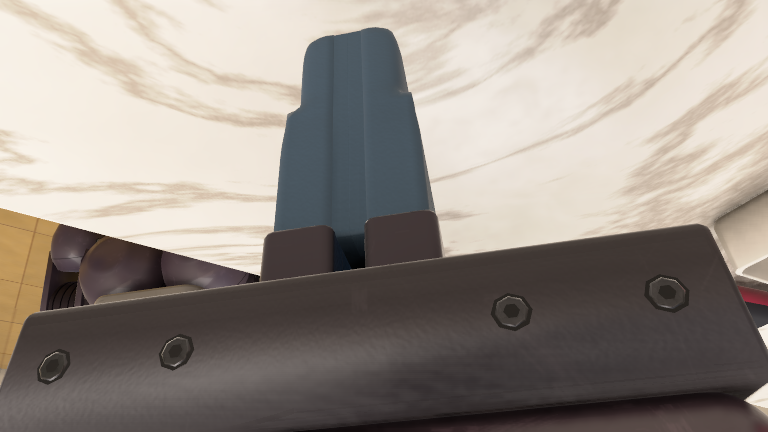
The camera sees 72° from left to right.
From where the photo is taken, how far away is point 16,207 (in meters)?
0.36

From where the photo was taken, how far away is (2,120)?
292 millimetres

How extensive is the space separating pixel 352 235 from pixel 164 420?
0.120 feet

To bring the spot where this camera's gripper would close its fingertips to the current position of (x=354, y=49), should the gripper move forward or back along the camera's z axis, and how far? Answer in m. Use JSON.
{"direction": "back", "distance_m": 0.019}

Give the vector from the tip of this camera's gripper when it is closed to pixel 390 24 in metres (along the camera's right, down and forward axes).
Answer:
(0.007, -0.063, 0.124)

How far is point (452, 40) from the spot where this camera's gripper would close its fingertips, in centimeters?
15.0

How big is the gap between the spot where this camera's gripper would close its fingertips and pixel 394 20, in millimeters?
139

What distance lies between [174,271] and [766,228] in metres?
0.74

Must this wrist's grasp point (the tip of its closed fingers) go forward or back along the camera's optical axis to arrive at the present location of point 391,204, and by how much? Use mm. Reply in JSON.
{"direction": "back", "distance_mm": 45}

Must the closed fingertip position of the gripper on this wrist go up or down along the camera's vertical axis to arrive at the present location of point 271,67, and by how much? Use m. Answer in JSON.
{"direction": "up", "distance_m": 0.047}

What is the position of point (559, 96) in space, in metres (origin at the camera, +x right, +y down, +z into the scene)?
(0.098, -0.067, 0.294)

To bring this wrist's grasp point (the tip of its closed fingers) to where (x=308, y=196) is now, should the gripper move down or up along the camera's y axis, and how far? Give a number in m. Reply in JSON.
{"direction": "down", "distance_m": 0.026}

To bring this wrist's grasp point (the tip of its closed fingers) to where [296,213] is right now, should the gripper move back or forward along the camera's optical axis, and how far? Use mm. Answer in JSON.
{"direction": "back", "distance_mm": 42}

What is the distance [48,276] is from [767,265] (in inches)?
40.68

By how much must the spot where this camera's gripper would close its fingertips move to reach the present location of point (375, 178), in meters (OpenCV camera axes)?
(0.003, 0.023, -0.041)

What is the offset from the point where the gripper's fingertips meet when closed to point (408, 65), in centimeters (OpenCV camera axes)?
(1.7, -4.9, 14.5)

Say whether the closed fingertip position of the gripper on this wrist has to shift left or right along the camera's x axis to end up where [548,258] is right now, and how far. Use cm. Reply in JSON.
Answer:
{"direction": "right", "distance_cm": 2.5}

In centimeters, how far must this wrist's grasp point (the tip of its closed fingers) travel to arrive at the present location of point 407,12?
13.8

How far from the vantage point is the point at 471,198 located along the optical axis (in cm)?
36.8

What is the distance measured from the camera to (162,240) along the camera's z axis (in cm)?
39.5
